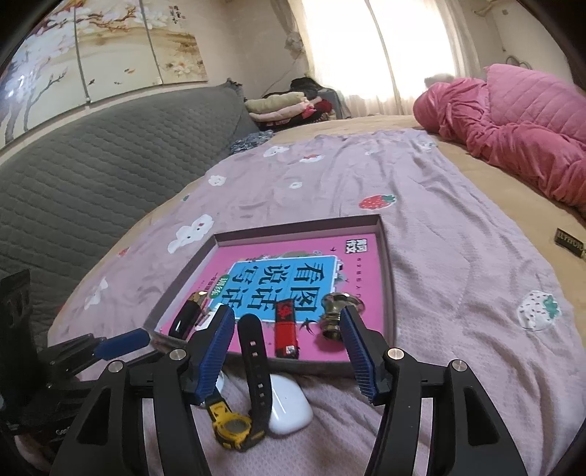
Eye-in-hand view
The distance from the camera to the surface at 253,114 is 1.682 metres.
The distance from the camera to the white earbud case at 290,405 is 0.158 metres.
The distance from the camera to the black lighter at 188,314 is 0.266 metres.
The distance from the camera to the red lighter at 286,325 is 0.223 metres.
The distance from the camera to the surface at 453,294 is 0.204 metres.
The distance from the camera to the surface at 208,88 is 1.309 metres.
